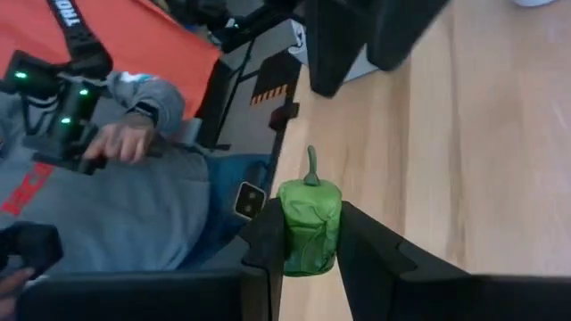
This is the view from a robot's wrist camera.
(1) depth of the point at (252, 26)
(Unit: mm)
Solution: 671 millimeters
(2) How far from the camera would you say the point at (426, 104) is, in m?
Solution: 0.30 meters
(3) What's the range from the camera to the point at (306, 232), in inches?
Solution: 4 inches
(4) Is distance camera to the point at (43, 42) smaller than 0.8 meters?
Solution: No
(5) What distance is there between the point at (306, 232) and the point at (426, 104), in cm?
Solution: 27 centimeters
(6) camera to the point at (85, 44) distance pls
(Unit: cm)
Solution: 39 centimeters
